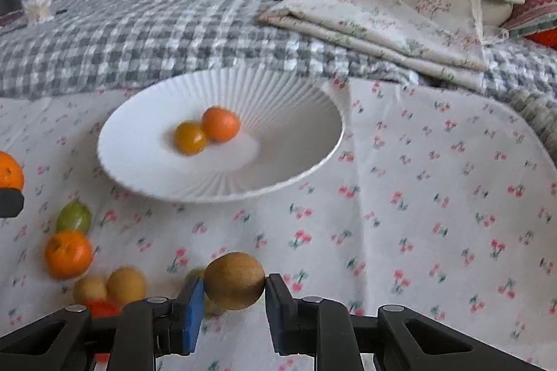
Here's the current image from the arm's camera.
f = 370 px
Operator: After img = np.fliplr(img), which side of the yellow-orange fruit located at (190, 138) is the green fruit located at (74, 215) on, left or right?
Robot: right
Operator: If a person has spotted the small brown fruit located at (234, 287), is looking rightward in the picture the right advice for finding the green fruit located at (74, 215)?
Robot: no
